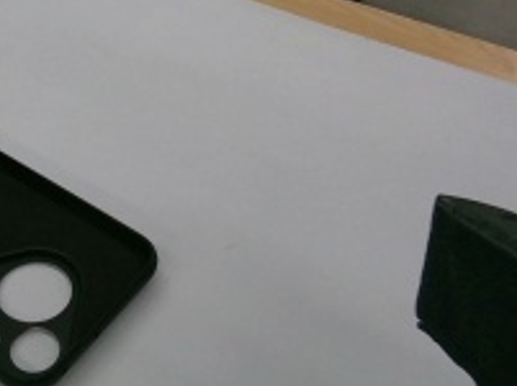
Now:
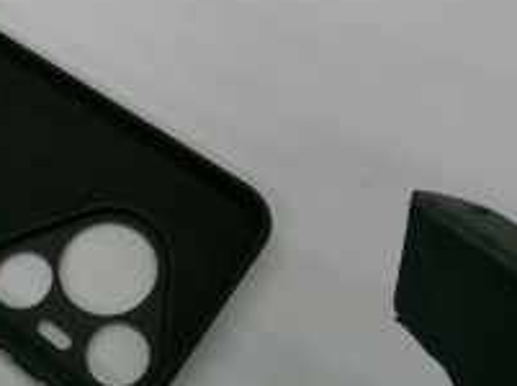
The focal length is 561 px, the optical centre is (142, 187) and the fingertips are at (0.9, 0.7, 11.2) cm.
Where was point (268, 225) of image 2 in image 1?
[154, 264]
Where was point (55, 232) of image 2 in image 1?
out of view
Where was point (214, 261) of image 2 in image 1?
[114, 289]
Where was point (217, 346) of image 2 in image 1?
[111, 349]
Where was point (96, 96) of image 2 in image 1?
[36, 176]
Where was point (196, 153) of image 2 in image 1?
[106, 214]
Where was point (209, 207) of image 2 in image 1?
[113, 252]
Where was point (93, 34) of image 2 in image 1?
[40, 142]
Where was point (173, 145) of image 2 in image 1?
[90, 208]
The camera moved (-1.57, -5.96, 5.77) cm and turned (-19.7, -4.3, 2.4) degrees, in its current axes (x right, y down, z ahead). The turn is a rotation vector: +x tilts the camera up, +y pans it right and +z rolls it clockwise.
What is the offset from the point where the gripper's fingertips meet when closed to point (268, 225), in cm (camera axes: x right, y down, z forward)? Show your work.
Same point in image 1: (154, 264)
Lens distortion: small
Corrected for the turn = (154, 264) rotated by (19.7, 4.3, -2.4) degrees = (196, 67)
Parallax in y = 67 − 225 = -158 px
Pixels from centre = 67 − 187 = -120 px
Depth = (focal length × move down − pixels from centre × move ahead) ÷ parallax = (561 × (-5.96) − (-120) × 5.77) ÷ (-158) = (-3343.56 − (-692.4)) ÷ (-158) = -2651.16 ÷ (-158) = 16.8 cm
Right of the camera = (x − centre x) × depth ÷ focal length = (268 − 142) × 16.8 ÷ 561 = 3.8 cm
Down from the camera = (y − centre y) × depth ÷ focal length = (225 − 187) × 16.8 ÷ 561 = 1.1 cm
Offset = (right, down, depth) − fingertips = (3.8, 1.1, 16.8) − (0.9, 0.7, 11.2) = (2.9, 0.4, 5.6) cm
Between the fingers? no
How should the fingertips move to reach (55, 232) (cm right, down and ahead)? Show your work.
Same point in image 1: out of view, so can't triangulate
Estimated depth ≈ 17.4 cm
Right of the camera = (x − centre x) × depth ÷ focal length = (55 − 142) × 17.4 ÷ 561 = -2.7 cm
Down from the camera = (y − centre y) × depth ÷ focal length = (232 − 187) × 17.4 ÷ 561 = 1.4 cm
Offset = (right, down, depth) − fingertips = (-2.7, 1.4, 17.4) − (0.9, 0.7, 11.2) = (-3.6, 0.7, 6.2) cm
Between the fingers? no
